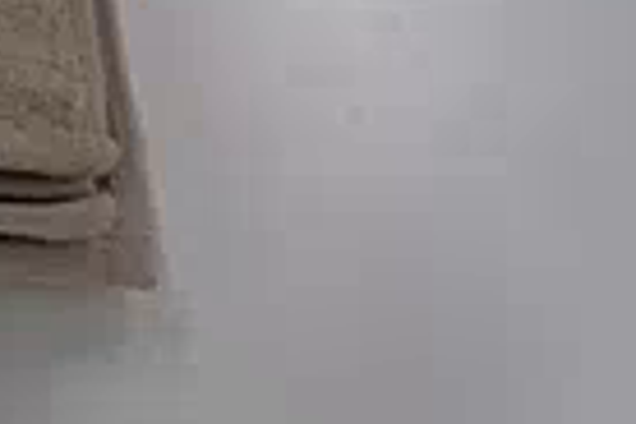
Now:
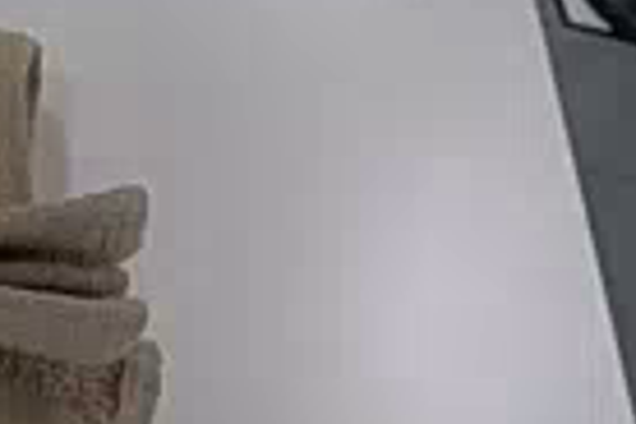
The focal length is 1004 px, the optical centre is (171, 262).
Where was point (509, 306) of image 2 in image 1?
out of view
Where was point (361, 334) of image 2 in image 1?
out of view
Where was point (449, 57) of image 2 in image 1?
out of view
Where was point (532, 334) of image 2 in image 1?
out of view
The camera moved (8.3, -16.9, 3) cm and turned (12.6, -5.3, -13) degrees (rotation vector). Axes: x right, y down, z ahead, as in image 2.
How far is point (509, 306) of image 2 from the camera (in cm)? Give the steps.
Match in image 1: out of view, so can't triangulate
Estimated depth: about 42.6 cm
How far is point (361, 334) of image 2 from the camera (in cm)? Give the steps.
Match in image 1: out of view, so can't triangulate
Estimated depth: about 39.9 cm
